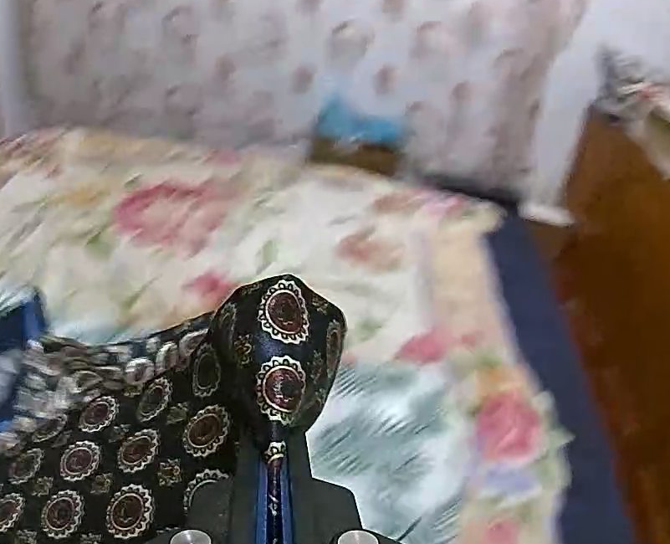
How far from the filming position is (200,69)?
1.842 meters

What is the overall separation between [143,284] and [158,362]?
715 millimetres

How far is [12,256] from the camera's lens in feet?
2.697

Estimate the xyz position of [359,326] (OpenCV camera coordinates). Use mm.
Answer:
(39, 88, 841)

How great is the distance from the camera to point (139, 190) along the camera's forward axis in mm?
1118

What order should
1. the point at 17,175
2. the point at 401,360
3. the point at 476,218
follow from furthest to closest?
the point at 476,218
the point at 17,175
the point at 401,360

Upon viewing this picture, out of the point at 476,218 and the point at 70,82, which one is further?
the point at 70,82

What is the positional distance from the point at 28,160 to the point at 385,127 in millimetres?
1218

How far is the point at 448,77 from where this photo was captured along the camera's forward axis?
5.978 ft

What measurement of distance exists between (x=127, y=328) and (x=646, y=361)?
1334mm

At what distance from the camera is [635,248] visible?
144.2cm

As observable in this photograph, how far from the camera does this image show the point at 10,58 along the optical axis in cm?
177.3

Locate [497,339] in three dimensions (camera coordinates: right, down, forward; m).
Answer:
(0.285, 0.113, 0.880)

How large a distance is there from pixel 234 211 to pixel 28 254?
44.2cm

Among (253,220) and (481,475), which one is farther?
(253,220)

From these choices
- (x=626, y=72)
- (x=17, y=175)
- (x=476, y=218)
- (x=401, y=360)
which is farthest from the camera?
(x=626, y=72)

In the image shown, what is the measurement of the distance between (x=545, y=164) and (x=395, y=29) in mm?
791

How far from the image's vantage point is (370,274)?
977 mm

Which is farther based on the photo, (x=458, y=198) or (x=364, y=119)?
(x=364, y=119)

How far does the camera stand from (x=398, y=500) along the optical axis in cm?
57.2

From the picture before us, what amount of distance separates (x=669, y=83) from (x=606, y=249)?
75.4 centimetres

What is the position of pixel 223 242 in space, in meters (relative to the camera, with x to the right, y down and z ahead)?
(-0.213, -0.058, 0.992)

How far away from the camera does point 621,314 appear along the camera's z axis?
4.793 feet
